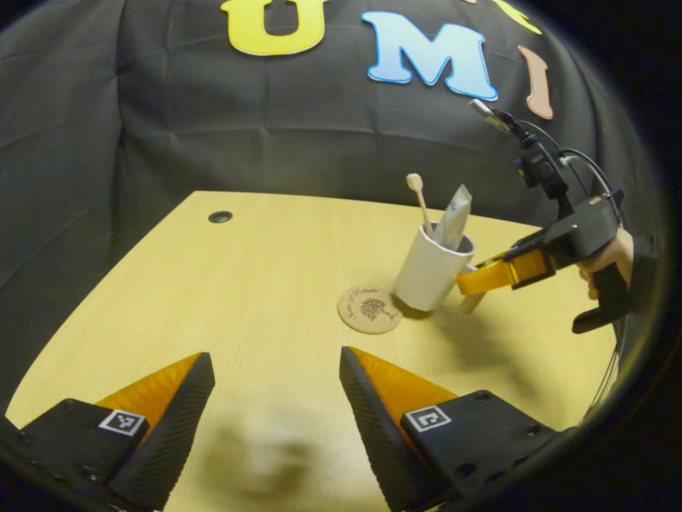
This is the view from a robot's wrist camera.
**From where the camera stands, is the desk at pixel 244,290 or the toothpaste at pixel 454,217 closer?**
The toothpaste is closest.

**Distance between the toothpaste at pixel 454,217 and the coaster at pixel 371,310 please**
Roughly 19.0 cm in a straight line.

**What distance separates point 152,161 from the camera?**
65.3 cm, roughly.

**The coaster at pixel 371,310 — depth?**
Roughly 38.1 cm from the viewpoint.

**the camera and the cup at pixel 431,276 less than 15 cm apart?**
No

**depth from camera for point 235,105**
Looks like 59.7 cm.

